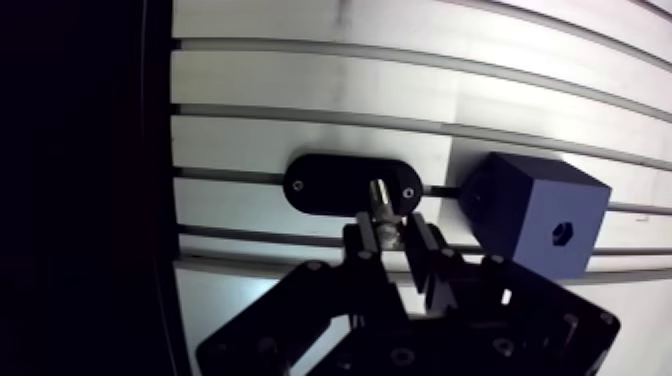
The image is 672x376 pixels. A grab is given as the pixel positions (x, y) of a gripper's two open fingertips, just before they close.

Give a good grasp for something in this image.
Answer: [[518, 262], [546, 153]]

